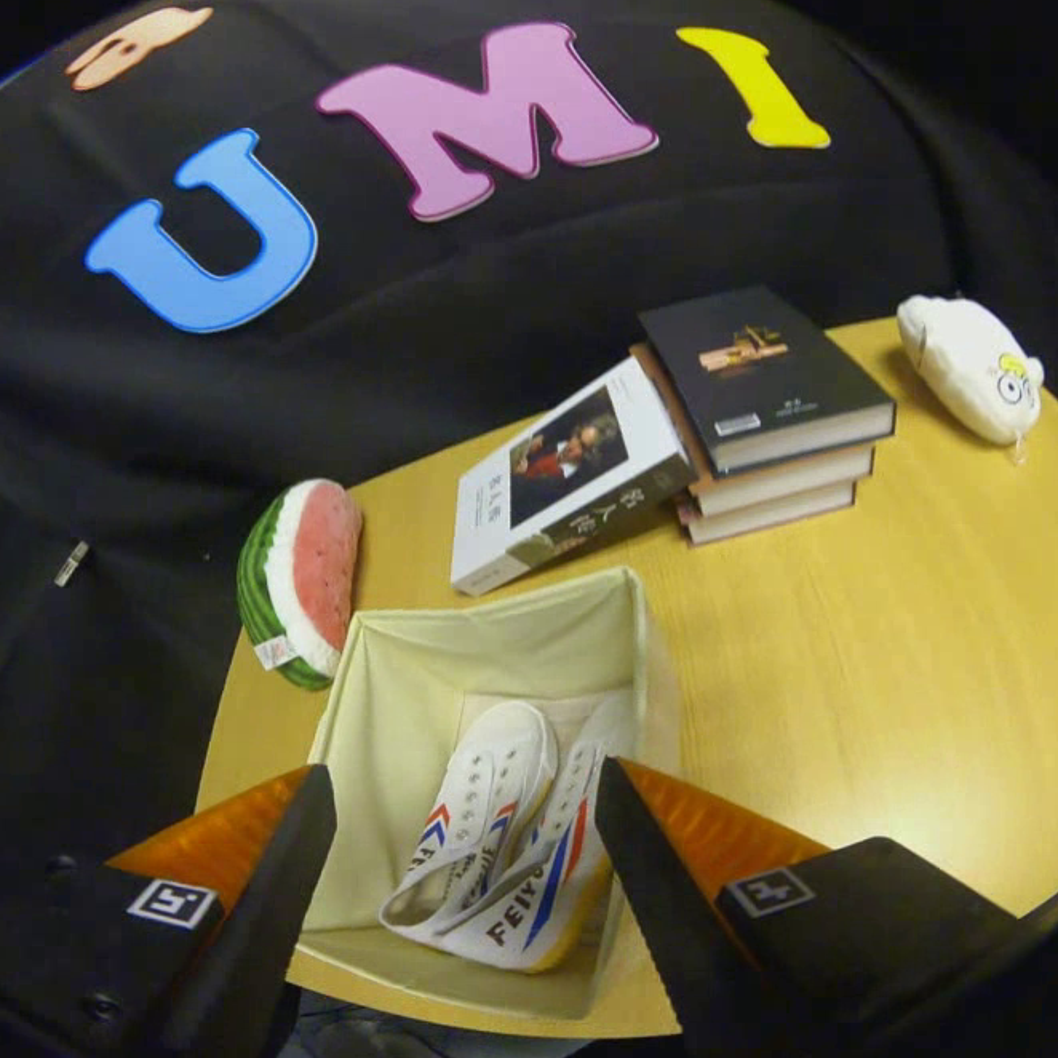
> Say which is nearer to the lens: the open cream fabric storage box at [472, 644] or the watermelon-slice plush at [301, 579].
open cream fabric storage box
> need width of the watermelon-slice plush at [301, 579]
I need it in cm. A rough figure will do. Number only.
14
> Camera distance of the white book at [569, 493] (cm)? A rough figure will do. Number only.
45
